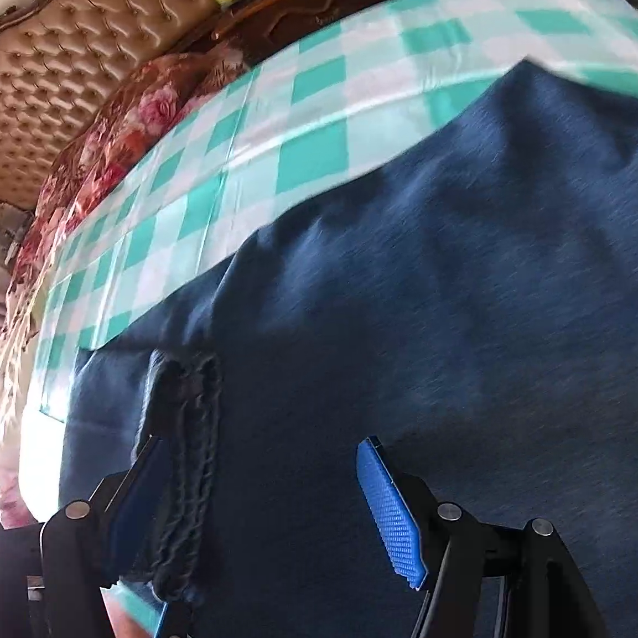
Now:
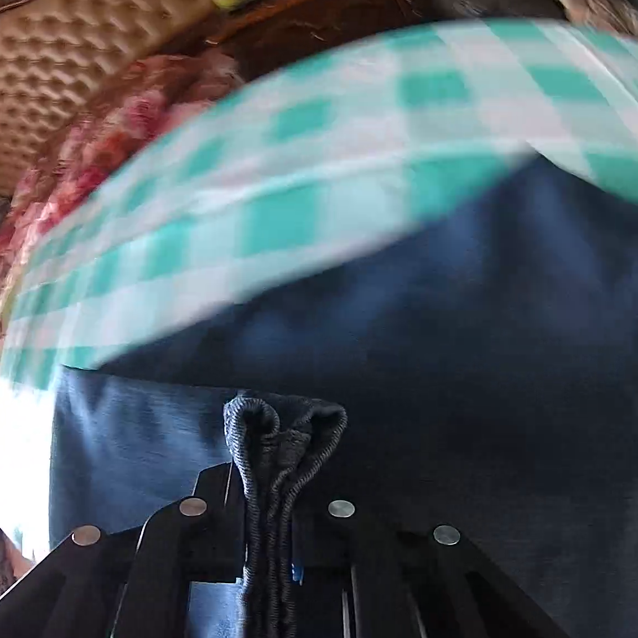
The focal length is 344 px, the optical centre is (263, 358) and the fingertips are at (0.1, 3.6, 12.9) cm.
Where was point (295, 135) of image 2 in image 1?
[314, 91]
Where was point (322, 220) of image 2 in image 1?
[351, 148]
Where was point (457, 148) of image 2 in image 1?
[465, 76]
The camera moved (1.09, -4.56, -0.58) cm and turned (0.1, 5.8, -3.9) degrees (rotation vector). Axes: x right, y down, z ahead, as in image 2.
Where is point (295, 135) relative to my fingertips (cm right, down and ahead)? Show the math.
Same point in image 1: (314, 91)
Lens distortion: too large to triangulate
Depth by eye ≈ 23.6 cm
Right of the camera ≈ 2.7 cm
Down from the camera ≈ -18.2 cm
From the fingertips = (right, down, depth) − fingertips = (2.7, -18.2, 23.6) − (0.1, 3.6, 12.9) = (2.6, -21.8, 10.7) cm
Is that point where the fingertips would close? no
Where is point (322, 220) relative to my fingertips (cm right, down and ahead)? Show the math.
Same point in image 1: (351, 148)
Lens distortion: too large to triangulate
Depth by eye ≈ 19.4 cm
Right of the camera ≈ 3.6 cm
Down from the camera ≈ -8.4 cm
From the fingertips = (right, down, depth) − fingertips = (3.6, -8.4, 19.4) − (0.1, 3.6, 12.9) = (3.5, -12.0, 6.5) cm
Is that point where the fingertips would close? no
